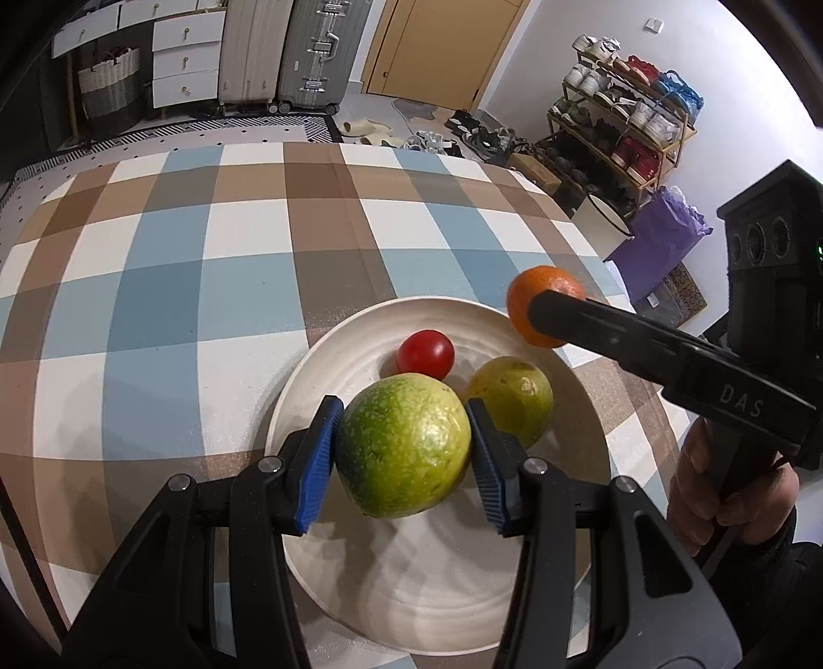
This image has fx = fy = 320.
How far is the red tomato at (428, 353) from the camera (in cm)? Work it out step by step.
True span ≈ 2.9 cm
Opposite edges: (398, 348), (454, 358)
Span in the image = √((454 − 398)² + (358 − 348)²) = 57 px
Distance = focal length × true span / span in the image = 320 × 2.9 / 57 = 16.3 cm
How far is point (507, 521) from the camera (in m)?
0.065
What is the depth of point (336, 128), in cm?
124.8
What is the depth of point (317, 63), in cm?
105.6
